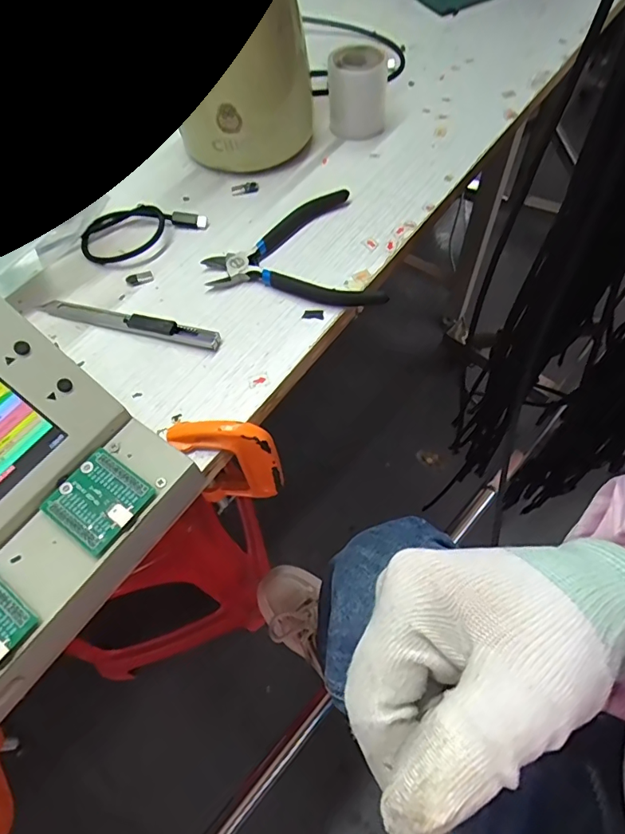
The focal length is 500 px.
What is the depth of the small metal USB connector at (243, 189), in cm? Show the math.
Edges: (231, 191), (258, 186)
True size across the view ≈ 2.2 cm
Size in the image = √((258 - 231)² + (191 - 186)²) = 27 px
Distance from the camera = focal length · true size / size in the image = 500 · 2.2 / 27 = 40.7 cm
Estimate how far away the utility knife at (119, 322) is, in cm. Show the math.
Edges: (43, 304), (220, 341)
True size across the view ≈ 11.8 cm
Size in the image = √((220 - 43)² + (341 - 304)²) = 181 px
Distance from the camera = focal length · true size / size in the image = 500 · 11.8 / 181 = 32.6 cm
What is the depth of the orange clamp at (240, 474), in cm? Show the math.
Edges: (166, 440), (274, 441)
True size across the view ≈ 6.6 cm
Size in the image = √((274 - 166)² + (441 - 440)²) = 108 px
Distance from the camera = focal length · true size / size in the image = 500 · 6.6 / 108 = 30.6 cm
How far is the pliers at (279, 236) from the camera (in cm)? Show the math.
Edges: (201, 262), (388, 298)
True size across the view ≈ 13.5 cm
Size in the image = √((388 - 201)² + (298 - 262)²) = 190 px
Distance from the camera = focal length · true size / size in the image = 500 · 13.5 / 190 = 35.5 cm
